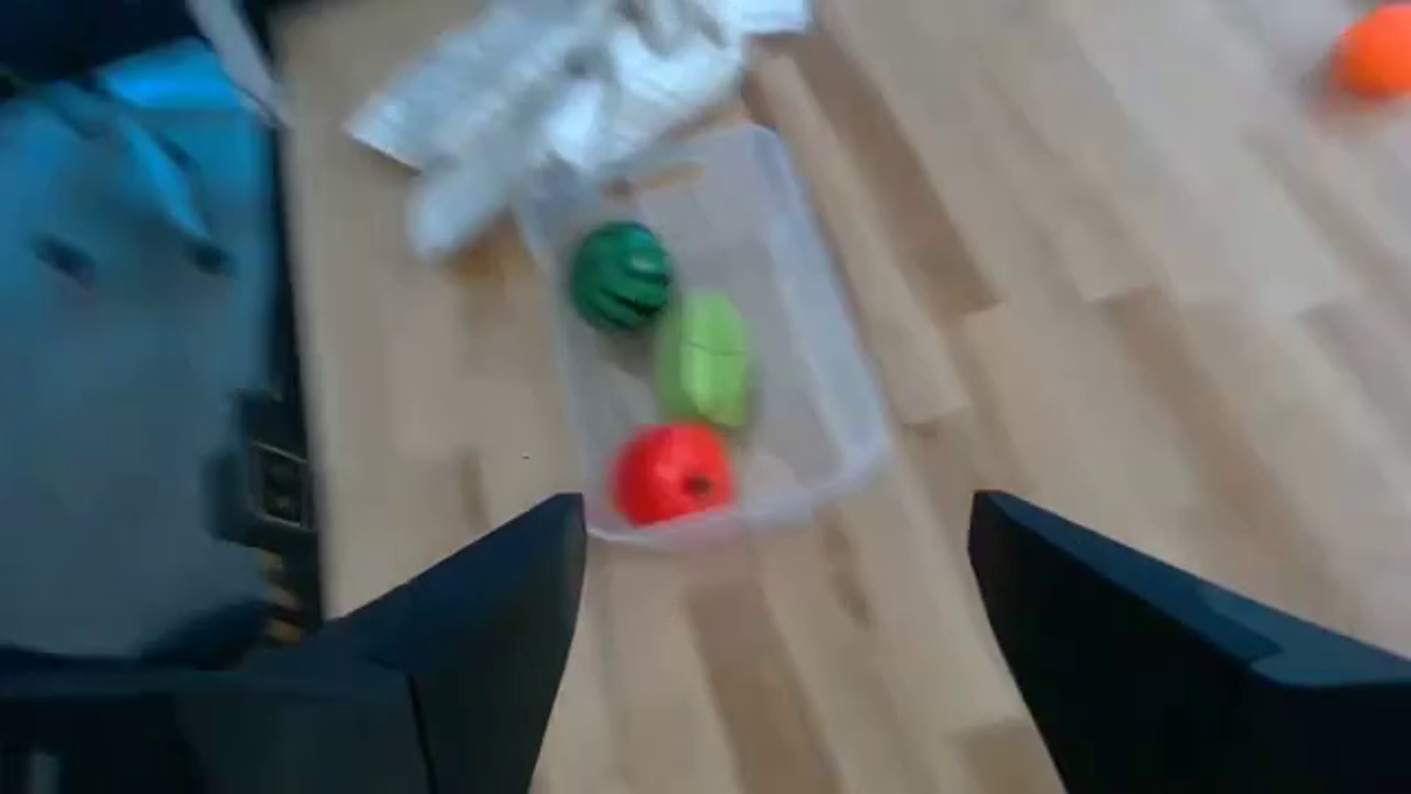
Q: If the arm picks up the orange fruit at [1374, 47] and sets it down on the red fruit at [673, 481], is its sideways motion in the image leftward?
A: yes
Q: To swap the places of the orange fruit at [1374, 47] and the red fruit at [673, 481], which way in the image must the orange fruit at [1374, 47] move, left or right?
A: left
